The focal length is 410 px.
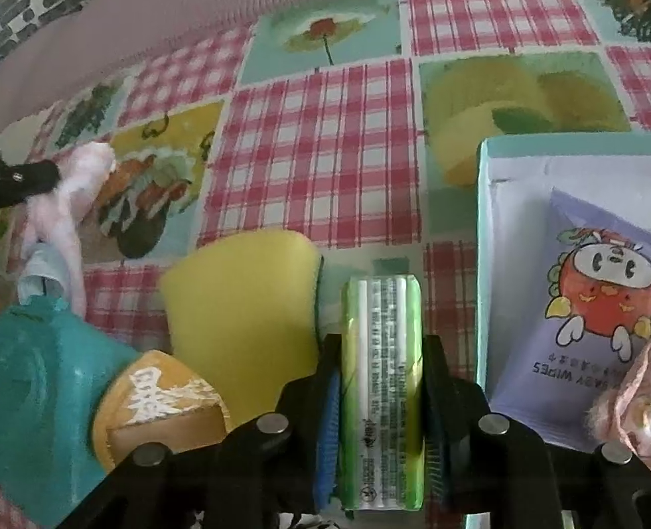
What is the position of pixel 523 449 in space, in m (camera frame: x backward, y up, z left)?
(-0.066, -0.036, -0.037)

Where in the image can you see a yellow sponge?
(243, 302)

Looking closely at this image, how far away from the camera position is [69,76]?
43.3cm

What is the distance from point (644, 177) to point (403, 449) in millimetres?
155

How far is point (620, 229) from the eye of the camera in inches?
5.29

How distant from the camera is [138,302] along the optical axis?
22.2 cm

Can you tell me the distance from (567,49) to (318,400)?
0.238m

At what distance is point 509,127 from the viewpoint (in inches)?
7.24

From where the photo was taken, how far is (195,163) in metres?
0.247

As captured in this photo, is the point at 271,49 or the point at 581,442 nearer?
the point at 581,442

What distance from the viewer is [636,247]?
12.2 cm

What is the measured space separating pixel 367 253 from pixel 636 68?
0.645ft

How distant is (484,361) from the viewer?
0.430 feet

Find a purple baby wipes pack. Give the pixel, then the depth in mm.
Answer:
[596,309], 122 mm

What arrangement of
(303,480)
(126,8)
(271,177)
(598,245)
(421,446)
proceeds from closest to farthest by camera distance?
(303,480) < (421,446) < (598,245) < (271,177) < (126,8)

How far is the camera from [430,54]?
0.717 feet

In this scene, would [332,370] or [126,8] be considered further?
[126,8]

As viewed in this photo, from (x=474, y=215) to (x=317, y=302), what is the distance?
81 millimetres

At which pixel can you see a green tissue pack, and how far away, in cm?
[381,388], 10.1 cm

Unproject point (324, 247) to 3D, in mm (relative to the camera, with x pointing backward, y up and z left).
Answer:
(-193, 8, 0)
